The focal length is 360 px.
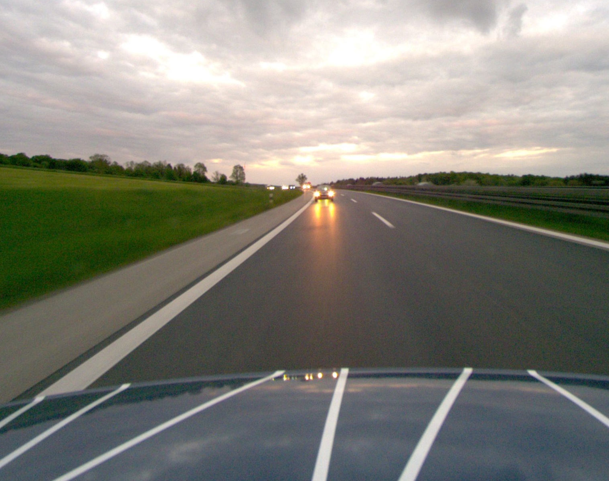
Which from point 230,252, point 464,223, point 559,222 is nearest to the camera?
point 230,252

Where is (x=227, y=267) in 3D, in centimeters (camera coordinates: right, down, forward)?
(-152, 51, 793)

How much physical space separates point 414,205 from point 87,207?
1812 centimetres

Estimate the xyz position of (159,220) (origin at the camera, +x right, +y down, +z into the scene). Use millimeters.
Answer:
(-5524, -867, 14984)

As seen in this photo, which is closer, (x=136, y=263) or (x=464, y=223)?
(x=136, y=263)

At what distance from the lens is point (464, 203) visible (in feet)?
67.7

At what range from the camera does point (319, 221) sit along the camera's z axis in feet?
53.3

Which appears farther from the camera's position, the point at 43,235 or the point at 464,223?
the point at 464,223

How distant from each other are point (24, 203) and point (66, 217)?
67.7 inches

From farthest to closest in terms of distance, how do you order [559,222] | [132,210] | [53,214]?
[132,210] > [53,214] > [559,222]

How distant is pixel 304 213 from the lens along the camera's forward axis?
20.6 m

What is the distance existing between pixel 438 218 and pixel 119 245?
12.1 m

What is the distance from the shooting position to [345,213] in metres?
19.7

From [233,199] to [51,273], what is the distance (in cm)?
1988

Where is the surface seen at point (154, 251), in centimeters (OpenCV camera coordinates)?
(-359, 21, 959)

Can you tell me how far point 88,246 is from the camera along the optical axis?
8291 mm

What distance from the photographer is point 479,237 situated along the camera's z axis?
33.1ft

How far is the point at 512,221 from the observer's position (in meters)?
12.5

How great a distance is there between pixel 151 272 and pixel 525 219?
11.9 m

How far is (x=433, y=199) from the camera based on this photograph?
83.3 ft

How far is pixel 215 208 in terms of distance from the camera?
2007cm

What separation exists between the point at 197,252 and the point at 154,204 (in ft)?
32.4
